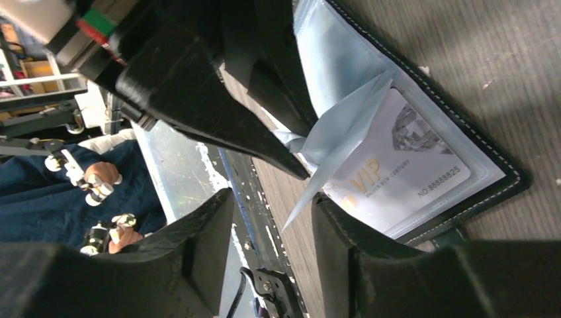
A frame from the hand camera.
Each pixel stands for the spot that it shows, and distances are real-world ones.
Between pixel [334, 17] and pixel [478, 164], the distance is 4 inches.
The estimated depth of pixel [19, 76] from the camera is 116 inches.
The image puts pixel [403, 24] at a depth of 5 inches.
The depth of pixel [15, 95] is 118 inches.
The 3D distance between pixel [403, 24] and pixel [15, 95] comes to 161 inches.
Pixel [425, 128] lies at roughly 5 inches from the camera.
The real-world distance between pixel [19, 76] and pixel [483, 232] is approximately 160 inches.
